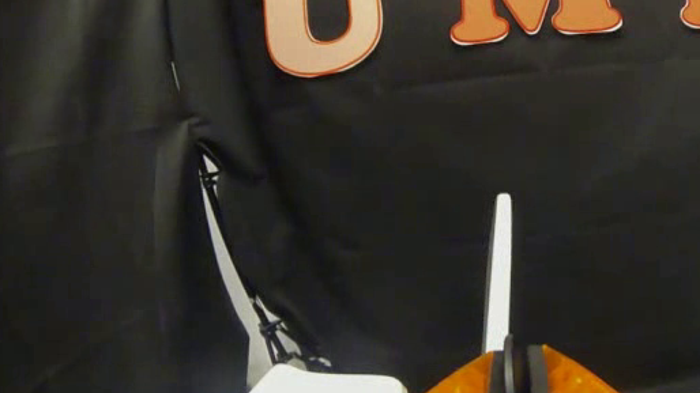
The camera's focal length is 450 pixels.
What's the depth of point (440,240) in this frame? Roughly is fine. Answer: About 110 centimetres
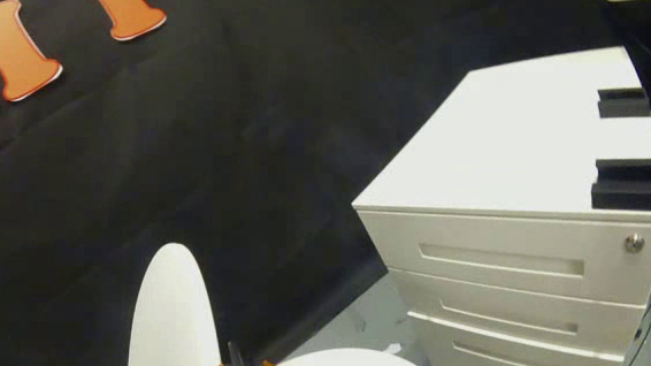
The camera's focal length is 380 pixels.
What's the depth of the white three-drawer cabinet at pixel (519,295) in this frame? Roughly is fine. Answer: About 45 centimetres
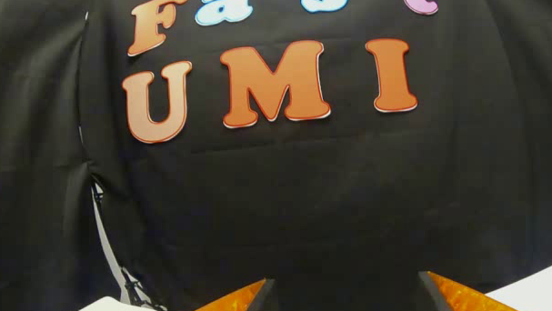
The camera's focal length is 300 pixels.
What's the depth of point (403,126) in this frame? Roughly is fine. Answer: About 104 centimetres
